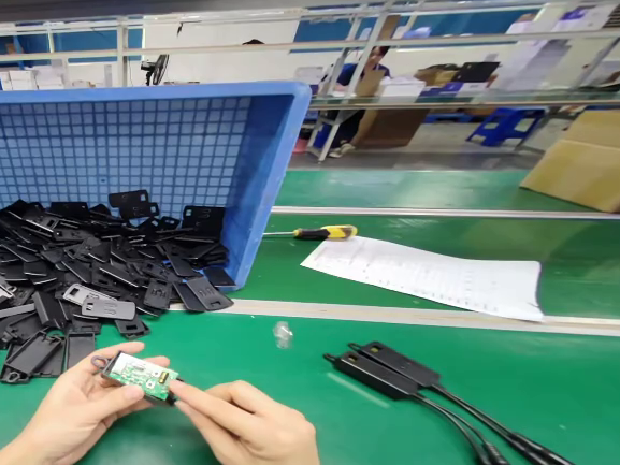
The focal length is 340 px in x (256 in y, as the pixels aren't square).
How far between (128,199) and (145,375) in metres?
0.437

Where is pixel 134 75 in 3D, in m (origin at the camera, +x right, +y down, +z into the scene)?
(-1.542, -2.106, 3.350)

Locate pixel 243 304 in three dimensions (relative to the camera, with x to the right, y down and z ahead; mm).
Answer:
(-76, 136, 524)

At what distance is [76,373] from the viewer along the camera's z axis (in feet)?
0.763

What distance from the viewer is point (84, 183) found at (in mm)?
530

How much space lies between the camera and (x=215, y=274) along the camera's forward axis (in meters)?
0.554

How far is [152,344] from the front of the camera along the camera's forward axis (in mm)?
392

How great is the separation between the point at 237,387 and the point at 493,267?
0.672 m

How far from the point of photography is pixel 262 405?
0.819 feet

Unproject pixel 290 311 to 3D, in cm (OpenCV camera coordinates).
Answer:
(-1.6, 14.5, 53.6)

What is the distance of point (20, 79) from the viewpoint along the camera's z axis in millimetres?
2514

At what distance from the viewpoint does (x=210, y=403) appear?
235mm

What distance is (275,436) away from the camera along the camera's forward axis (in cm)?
22.0

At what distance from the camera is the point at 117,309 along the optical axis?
1.287ft
